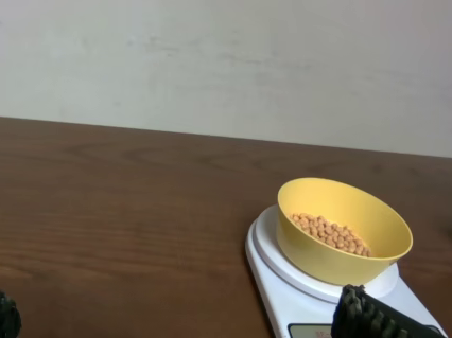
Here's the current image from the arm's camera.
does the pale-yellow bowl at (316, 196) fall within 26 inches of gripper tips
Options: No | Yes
Yes

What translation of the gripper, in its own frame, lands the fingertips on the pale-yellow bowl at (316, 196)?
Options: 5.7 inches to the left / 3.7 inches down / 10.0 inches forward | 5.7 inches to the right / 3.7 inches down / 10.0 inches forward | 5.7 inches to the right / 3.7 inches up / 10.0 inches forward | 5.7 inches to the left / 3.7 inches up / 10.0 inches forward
5.7 inches to the right / 3.7 inches down / 10.0 inches forward

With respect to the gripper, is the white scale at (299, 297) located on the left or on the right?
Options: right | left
right

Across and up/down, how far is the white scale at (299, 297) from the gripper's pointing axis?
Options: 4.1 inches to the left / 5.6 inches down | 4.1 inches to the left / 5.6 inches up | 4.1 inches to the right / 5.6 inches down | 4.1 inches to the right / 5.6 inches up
4.1 inches to the right / 5.6 inches down

